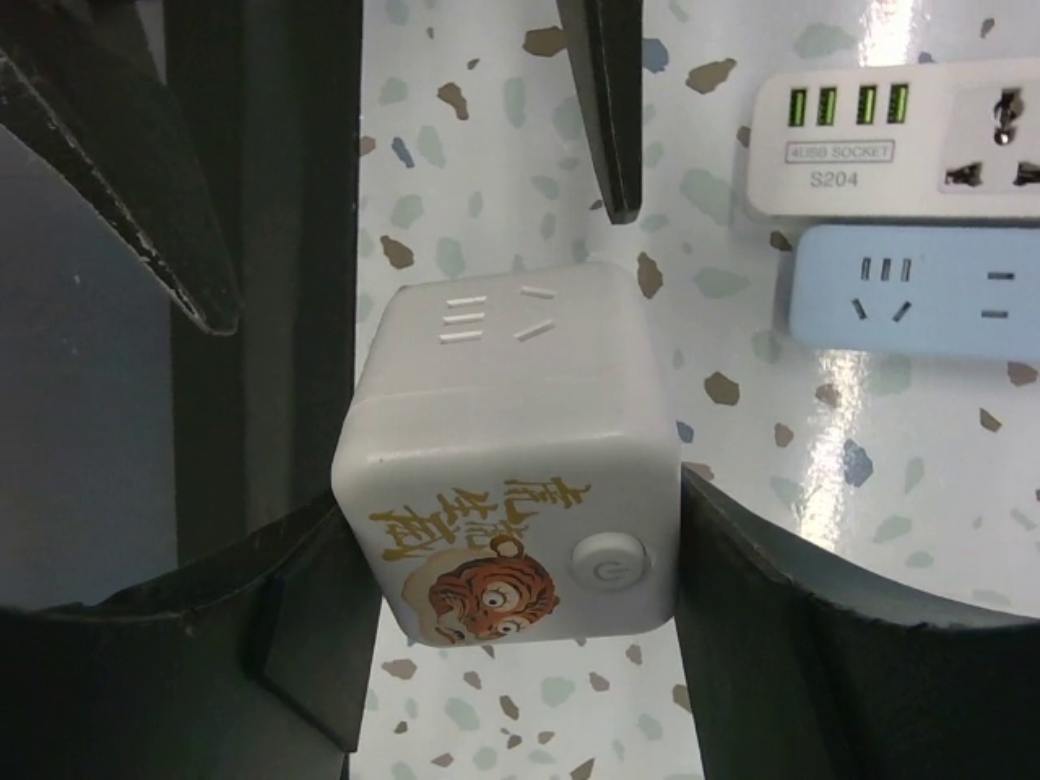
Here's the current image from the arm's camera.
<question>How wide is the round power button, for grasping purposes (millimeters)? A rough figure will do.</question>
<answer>13 millimetres</answer>
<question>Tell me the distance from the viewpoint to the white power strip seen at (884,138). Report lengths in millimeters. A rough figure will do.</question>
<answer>213 millimetres</answer>
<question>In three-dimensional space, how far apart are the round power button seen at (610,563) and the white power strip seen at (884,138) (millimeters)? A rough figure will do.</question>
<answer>188 millimetres</answer>
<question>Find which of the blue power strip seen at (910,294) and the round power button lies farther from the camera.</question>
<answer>The blue power strip</answer>
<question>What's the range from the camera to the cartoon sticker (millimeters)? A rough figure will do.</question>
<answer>109 millimetres</answer>
